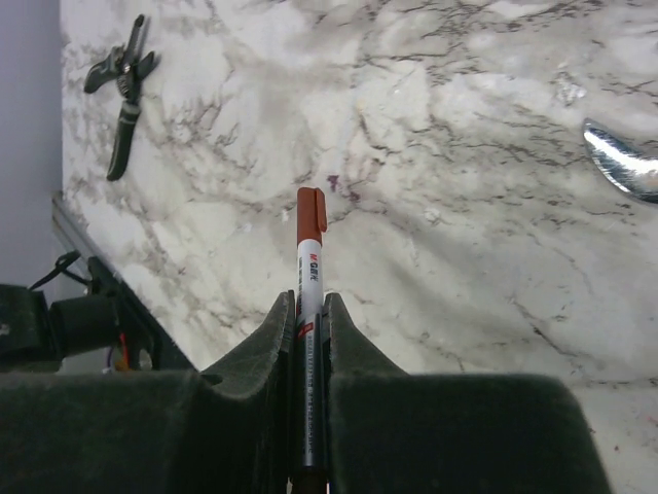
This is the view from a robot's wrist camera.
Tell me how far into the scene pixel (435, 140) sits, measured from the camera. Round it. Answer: About 7 inches
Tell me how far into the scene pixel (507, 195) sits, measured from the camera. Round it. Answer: About 6 inches
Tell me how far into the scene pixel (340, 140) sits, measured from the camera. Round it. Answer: About 8 inches
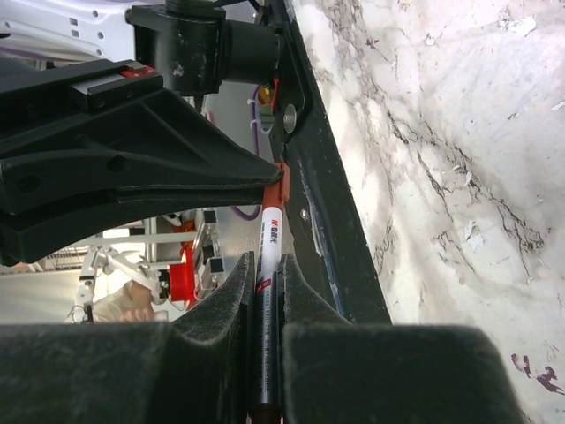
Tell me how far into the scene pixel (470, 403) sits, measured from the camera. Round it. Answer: About 1 inch
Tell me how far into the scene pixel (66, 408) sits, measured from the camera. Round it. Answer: About 1 inch
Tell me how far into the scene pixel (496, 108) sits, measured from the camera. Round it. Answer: About 6 inches
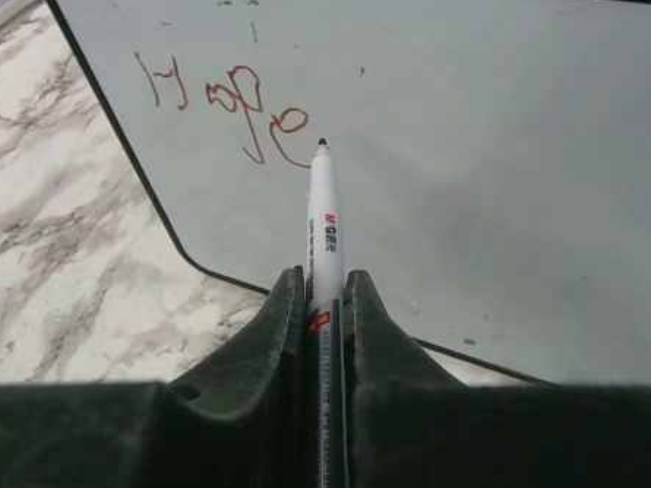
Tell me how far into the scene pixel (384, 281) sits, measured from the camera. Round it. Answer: About 11 inches
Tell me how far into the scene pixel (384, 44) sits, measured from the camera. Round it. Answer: About 7 inches
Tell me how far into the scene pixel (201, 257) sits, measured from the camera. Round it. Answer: About 14 inches
